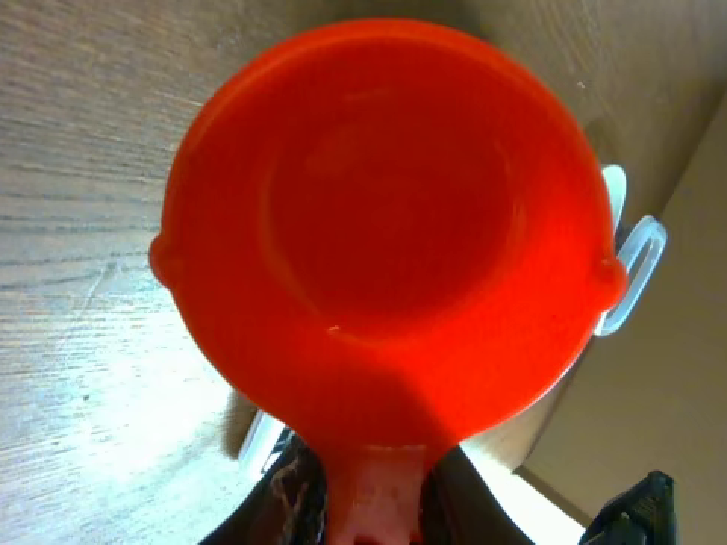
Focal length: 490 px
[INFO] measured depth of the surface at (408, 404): 8.5 cm
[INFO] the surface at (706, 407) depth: 79.9 cm
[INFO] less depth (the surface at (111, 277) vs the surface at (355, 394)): The surface at (355, 394)
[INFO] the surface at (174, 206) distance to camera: 7.5 cm
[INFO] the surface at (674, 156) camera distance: 72.3 cm
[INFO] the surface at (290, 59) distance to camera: 7.3 cm
